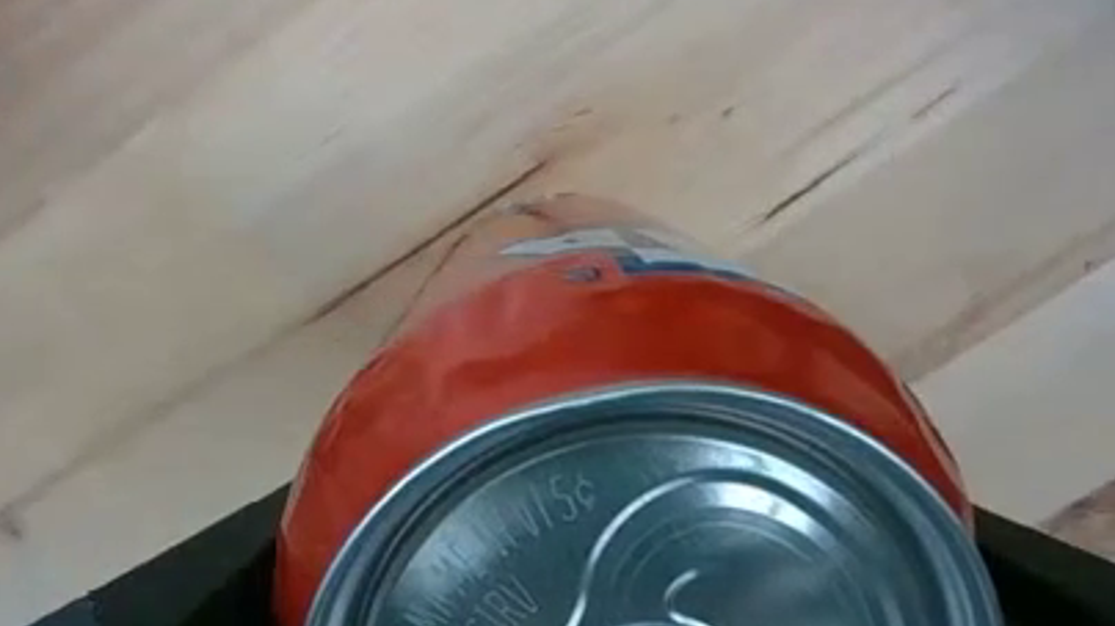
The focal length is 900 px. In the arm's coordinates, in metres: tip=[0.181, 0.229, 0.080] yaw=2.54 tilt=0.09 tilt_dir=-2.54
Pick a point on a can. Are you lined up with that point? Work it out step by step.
Can: at (641, 616)
Spot straight below the gripper: (625, 536)
Gap right in the picture: about -0.003 m
Gap up in the picture: about 0.010 m, after correcting for the viewing angle (in raw pixels, the point is below the landing spot)
Picture right, in the arm's axes = (cos(yaw), sin(yaw)) = (cos(2.54), sin(2.54)) = (-0.824, 0.566)
Picture up, in the arm's axes = (-sin(yaw), cos(yaw)) = (-0.566, -0.824)
Move = gap right * picture right + gap up * picture up = -0.003 * (-0.824, 0.566) + 0.010 * (-0.566, -0.824) = (-0.003, -0.010) m
Goal = tip + move = (0.181, 0.229) + (-0.003, -0.010) = (0.178, 0.219) m
Distance to move = sqrt((-0.003)^2 + (-0.010)^2) = 0.010 m
Lined up (within 0.02 m)? 0.010 < 0.02, so yes
